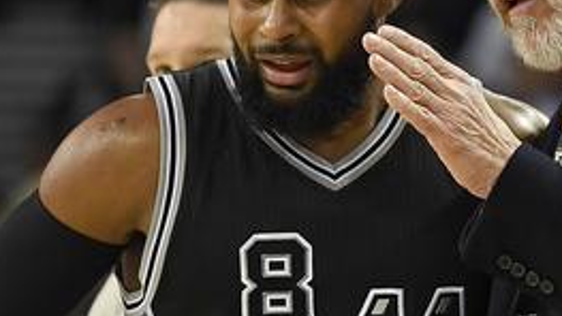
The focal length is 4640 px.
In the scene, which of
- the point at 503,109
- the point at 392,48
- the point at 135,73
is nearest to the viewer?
the point at 392,48

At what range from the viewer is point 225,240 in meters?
7.76

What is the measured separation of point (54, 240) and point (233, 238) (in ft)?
0.98

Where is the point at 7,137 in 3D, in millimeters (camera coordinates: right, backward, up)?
(-1786, -30356, 133)

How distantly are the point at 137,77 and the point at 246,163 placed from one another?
740 inches

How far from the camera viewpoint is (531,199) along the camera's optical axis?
6771 mm

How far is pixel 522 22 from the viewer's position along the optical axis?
740cm

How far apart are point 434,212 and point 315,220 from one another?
24 cm

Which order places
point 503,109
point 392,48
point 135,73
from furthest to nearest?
point 135,73 → point 503,109 → point 392,48

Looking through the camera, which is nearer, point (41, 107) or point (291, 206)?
point (291, 206)

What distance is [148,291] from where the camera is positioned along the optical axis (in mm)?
7806

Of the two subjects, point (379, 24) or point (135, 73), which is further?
point (135, 73)

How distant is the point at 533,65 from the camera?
293 inches

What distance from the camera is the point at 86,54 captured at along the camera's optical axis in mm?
31144

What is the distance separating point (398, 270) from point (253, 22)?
19.3 inches

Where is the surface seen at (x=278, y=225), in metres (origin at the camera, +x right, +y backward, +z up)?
(0.00, -7.83, -0.11)

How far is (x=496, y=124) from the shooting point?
6956 mm

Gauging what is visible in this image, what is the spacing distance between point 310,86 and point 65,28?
23950 millimetres

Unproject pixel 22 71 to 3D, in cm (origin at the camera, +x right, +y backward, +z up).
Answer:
(-174, -3129, 58)

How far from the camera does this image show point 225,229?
778cm

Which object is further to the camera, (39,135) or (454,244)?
(39,135)

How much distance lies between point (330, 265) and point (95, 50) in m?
23.2

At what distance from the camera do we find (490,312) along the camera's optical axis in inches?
301
